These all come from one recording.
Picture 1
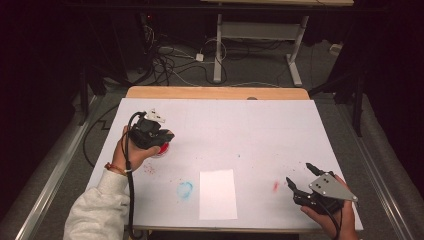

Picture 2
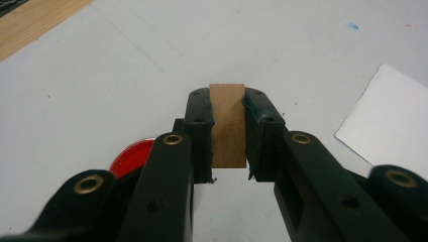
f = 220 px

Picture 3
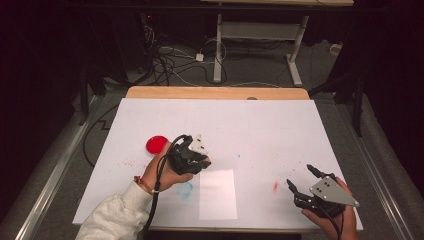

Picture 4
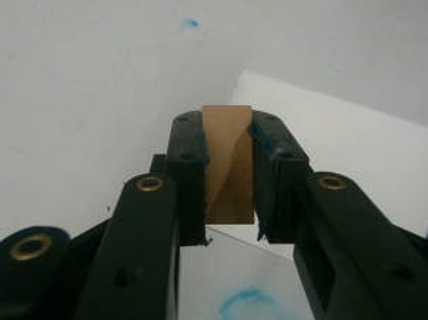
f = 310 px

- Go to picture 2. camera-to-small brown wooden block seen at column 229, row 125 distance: 103mm.
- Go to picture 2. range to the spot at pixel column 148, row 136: 219mm.
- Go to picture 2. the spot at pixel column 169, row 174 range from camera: 61mm.
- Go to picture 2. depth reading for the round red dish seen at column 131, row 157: 201mm.
